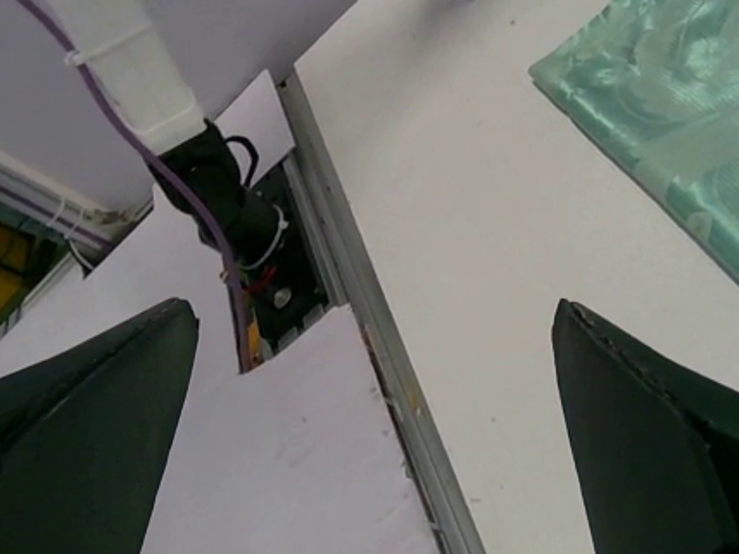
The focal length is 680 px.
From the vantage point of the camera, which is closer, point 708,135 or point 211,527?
point 708,135

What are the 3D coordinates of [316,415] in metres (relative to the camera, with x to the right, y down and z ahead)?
(-0.038, 0.101, 0.506)

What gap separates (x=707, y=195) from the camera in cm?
36.5

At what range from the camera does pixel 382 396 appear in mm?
469

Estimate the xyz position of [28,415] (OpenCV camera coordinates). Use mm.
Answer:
(-42, 17, 87)

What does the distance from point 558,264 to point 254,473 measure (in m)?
0.278

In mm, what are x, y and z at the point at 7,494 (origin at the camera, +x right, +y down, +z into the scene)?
(-42, 25, 83)

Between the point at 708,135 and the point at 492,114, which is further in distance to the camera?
the point at 492,114

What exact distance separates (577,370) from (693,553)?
0.175ft

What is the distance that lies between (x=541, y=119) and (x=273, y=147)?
1.103 ft

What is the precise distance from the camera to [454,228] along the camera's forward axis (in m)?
0.495

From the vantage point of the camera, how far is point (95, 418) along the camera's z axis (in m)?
0.105

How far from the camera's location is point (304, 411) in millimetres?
516

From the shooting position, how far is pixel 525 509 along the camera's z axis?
36.6cm

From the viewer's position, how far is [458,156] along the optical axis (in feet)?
1.737

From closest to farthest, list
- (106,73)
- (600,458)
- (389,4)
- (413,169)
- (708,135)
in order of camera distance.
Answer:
(600,458) < (708,135) < (106,73) < (413,169) < (389,4)

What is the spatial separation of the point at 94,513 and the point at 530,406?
1.041ft

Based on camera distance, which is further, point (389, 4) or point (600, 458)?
point (389, 4)

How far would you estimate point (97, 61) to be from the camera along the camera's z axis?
0.468 meters

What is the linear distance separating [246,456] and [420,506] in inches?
7.11

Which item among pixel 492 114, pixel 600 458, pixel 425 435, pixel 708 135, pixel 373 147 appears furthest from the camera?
pixel 373 147

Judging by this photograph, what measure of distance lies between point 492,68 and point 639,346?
0.478 m

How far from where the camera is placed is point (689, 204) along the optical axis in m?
0.370
